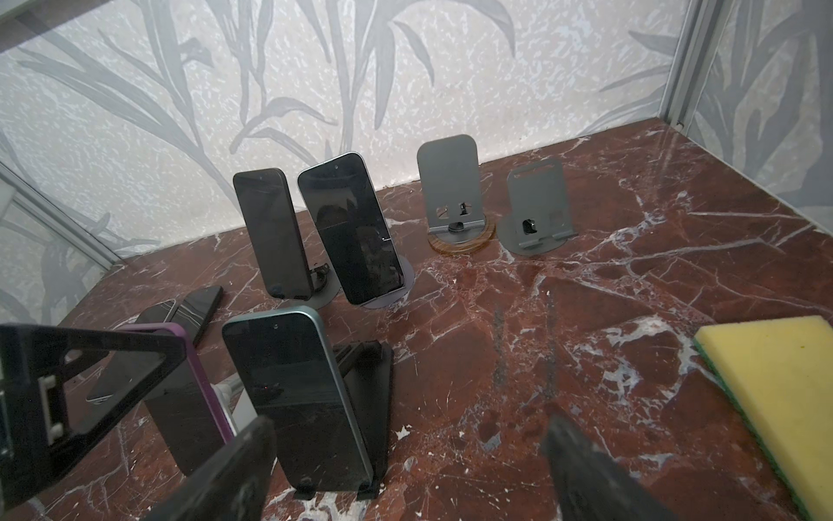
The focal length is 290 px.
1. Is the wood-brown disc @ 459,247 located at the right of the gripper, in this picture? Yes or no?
Yes.
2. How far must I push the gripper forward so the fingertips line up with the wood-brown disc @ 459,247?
29.1 centimeters.
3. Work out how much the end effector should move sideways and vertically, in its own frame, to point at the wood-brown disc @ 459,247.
7.4 centimeters to the right; 7.0 centimeters down.
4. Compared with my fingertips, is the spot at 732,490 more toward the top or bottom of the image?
Bottom.
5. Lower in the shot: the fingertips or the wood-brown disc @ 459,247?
The fingertips.
